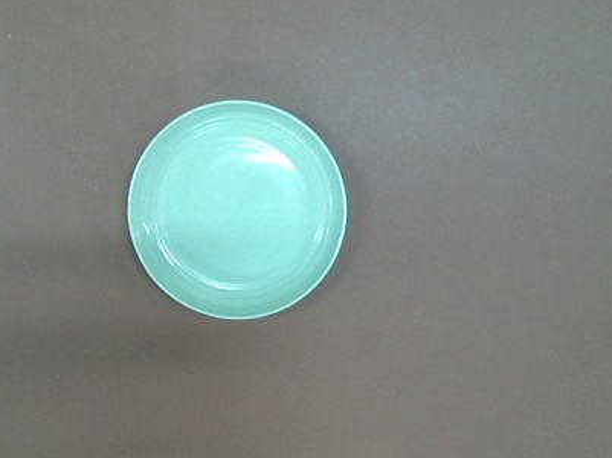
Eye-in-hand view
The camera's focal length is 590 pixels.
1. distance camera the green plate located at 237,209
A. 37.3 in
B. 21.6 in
B. 21.6 in
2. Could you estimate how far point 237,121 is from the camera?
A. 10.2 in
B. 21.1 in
B. 21.1 in
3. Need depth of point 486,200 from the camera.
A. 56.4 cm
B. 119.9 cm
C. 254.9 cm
A. 56.4 cm
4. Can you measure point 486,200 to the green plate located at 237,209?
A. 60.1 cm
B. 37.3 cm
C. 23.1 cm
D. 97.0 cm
C. 23.1 cm
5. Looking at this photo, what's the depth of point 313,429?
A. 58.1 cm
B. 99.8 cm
A. 58.1 cm
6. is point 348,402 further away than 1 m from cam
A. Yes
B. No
B. No
